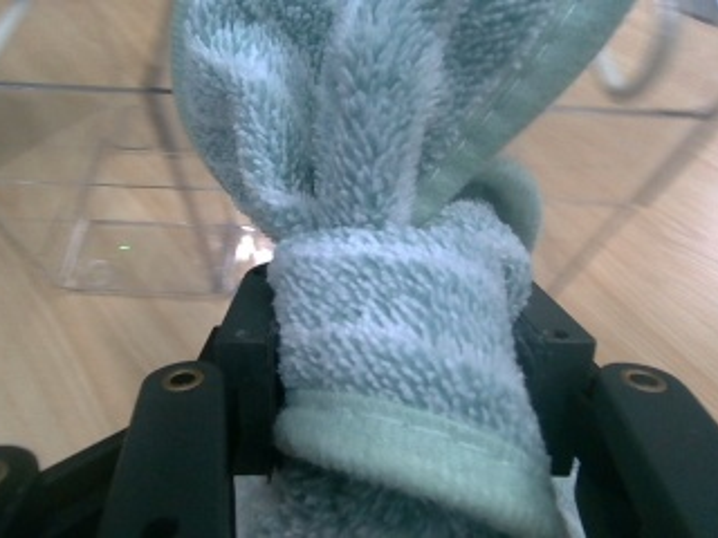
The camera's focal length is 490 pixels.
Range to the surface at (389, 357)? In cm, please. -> 6.8 cm
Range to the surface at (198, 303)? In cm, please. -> 23.3 cm
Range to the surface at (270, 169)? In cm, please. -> 8.1 cm
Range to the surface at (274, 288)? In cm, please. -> 8.2 cm
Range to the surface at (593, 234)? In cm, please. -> 27.5 cm
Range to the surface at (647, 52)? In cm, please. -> 37.5 cm
